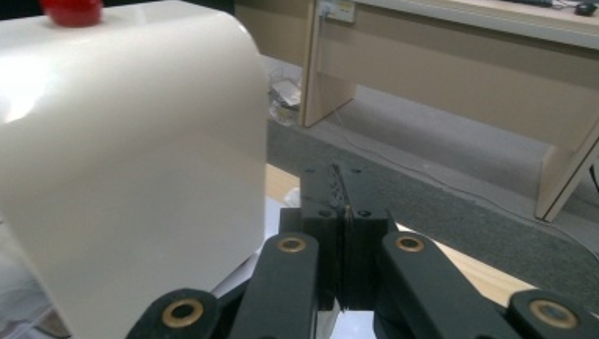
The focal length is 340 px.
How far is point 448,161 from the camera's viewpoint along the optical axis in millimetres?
1747

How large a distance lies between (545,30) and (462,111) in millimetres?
391

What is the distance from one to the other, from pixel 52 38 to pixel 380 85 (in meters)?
1.507

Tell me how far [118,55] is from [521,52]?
1408 mm

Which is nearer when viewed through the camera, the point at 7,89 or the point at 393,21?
the point at 7,89

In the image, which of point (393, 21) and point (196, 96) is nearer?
point (196, 96)

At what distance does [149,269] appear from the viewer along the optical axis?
203 millimetres

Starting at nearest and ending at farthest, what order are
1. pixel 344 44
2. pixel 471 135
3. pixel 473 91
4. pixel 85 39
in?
pixel 85 39, pixel 473 91, pixel 344 44, pixel 471 135

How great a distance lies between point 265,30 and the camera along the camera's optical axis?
5.634ft

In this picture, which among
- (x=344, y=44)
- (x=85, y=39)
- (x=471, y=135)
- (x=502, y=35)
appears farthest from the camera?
(x=471, y=135)

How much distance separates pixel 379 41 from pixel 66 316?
149.2 centimetres

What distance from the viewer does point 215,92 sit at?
0.193 m

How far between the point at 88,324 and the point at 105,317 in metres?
0.010

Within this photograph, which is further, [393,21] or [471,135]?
[471,135]

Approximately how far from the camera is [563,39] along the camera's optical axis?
1107 millimetres

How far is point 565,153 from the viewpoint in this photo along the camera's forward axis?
4.690ft

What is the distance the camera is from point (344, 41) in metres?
1.526

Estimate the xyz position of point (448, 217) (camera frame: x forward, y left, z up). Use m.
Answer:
(1.408, -0.616, -0.201)

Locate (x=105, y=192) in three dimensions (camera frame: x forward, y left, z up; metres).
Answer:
(0.158, 0.091, -0.011)

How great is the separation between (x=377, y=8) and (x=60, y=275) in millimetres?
1474

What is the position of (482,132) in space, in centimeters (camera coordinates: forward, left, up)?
(203.8, -110.1, 22.6)

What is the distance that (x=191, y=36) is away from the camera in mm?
185

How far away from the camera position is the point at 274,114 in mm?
1998
